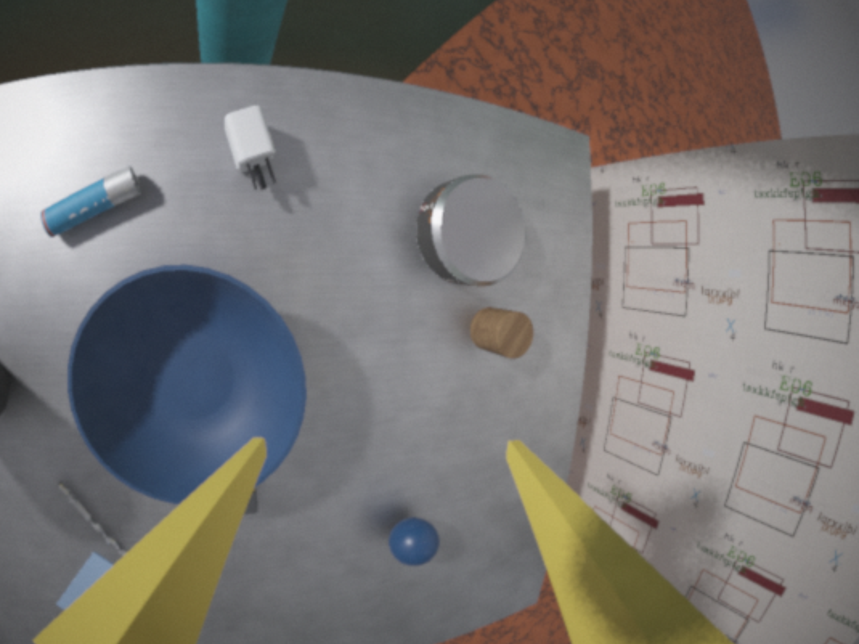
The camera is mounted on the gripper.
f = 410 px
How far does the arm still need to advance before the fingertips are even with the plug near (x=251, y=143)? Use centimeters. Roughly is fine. 12 centimeters
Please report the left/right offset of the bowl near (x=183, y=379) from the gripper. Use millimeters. left: 139 millimeters
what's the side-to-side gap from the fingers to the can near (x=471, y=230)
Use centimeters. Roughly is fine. right: 6 centimeters
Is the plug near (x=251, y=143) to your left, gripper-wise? yes
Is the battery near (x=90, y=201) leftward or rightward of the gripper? left
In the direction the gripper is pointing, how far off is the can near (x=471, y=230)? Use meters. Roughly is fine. 0.16 meters
